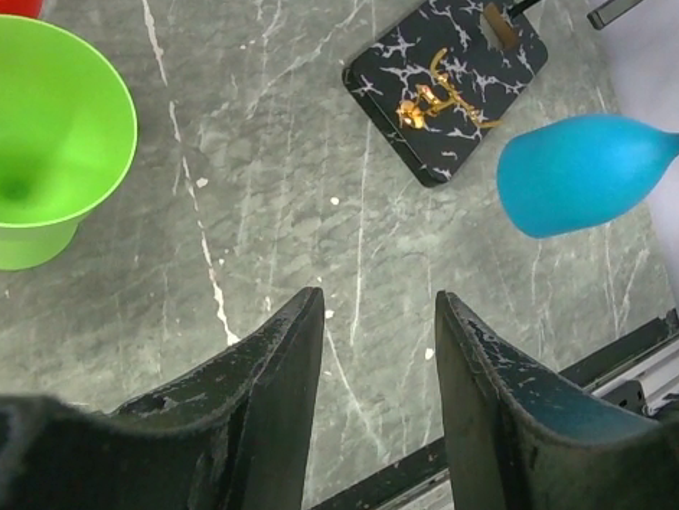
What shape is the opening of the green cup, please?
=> The opening of the green cup is round.
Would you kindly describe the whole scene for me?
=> Two dark gripper fingers reach over a grey, stone-patterned surface with pale veins. A bright green flared cup is on the left, a blue goblet-like object is on the right, and a dark marbled slab with a small gold-coloured item on it is near the top. Part of something red shows in the upper left corner, and a dark edge runs along the lower right.
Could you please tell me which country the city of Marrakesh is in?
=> Morocco
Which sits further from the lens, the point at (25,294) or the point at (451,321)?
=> The point at (25,294).
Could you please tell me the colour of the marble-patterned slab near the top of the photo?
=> The slab is black with white vein-like markings.
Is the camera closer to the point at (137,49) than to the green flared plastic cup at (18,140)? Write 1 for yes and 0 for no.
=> 0
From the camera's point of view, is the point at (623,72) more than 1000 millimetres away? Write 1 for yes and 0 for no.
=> 0
